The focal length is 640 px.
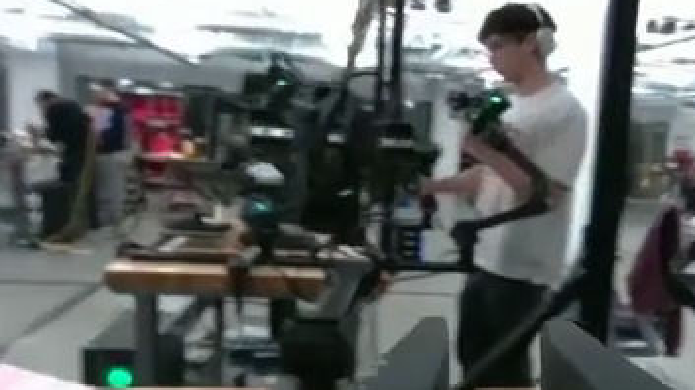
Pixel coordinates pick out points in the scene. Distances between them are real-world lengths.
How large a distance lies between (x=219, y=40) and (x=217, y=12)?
206 mm

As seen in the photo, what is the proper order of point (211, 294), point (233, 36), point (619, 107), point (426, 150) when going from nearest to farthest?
point (426, 150)
point (619, 107)
point (211, 294)
point (233, 36)

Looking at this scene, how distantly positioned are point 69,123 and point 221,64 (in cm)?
134.2

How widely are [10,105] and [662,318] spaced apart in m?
5.15

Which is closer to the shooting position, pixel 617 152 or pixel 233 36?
pixel 617 152

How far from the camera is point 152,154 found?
5.57m

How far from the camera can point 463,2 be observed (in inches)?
188.77

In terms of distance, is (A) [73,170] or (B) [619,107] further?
(A) [73,170]

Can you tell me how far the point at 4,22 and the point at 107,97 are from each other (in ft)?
2.88

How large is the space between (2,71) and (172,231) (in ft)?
13.04

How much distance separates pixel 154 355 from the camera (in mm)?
2160

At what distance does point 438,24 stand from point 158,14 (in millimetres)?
2175

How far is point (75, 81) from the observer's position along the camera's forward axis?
5.53 meters

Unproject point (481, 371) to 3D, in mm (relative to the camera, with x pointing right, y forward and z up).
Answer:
(180, 831, -237)

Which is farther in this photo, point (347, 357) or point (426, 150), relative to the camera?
point (347, 357)

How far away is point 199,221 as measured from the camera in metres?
2.42

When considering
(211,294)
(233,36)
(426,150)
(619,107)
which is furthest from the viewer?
(233,36)

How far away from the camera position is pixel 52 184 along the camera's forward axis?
5687mm

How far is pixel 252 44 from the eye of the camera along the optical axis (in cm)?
529.7

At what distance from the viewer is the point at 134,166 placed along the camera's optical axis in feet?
18.36

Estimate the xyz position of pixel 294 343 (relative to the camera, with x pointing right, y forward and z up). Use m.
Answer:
(-0.066, 0.832, -0.192)

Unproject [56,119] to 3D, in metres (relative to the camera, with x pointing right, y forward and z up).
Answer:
(-2.316, 5.605, 0.598)

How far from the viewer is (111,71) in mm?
5473
